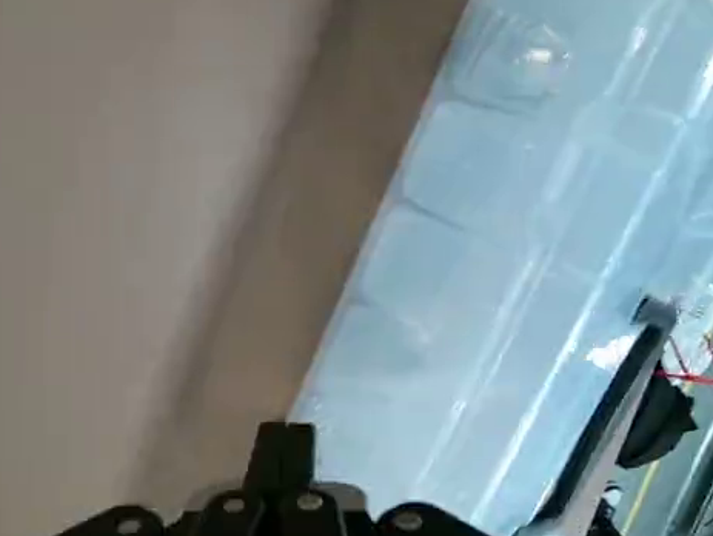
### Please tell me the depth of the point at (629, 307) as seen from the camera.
Approximately 11.6 inches.

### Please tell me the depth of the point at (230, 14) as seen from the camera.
Approximately 8.8 inches.

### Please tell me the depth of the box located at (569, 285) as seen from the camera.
Approximately 9.0 inches.

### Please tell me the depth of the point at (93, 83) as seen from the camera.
Approximately 8.1 inches.

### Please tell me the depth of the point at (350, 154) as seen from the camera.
Approximately 11.1 inches.

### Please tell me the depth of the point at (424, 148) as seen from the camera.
Approximately 11.2 inches.

